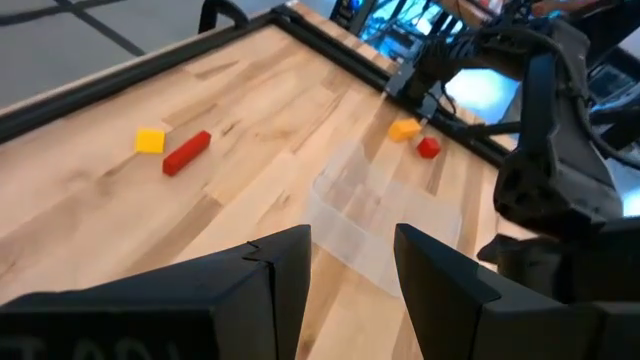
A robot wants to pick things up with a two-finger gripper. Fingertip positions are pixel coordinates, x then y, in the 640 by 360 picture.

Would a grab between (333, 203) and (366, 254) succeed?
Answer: Yes

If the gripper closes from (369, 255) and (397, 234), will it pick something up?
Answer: No

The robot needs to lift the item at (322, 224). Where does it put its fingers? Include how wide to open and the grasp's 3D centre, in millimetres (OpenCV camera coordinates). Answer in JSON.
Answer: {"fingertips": [[333, 243], [355, 216]], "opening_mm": 64, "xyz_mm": [30, 63, 447]}

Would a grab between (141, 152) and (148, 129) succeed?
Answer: Yes

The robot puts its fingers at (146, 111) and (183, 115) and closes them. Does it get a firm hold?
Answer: No

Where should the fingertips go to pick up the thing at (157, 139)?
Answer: [[123, 133], [178, 143]]

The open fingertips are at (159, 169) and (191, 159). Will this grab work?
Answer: No

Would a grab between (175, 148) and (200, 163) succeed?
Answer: Yes

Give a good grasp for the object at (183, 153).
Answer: [[169, 140], [206, 170]]

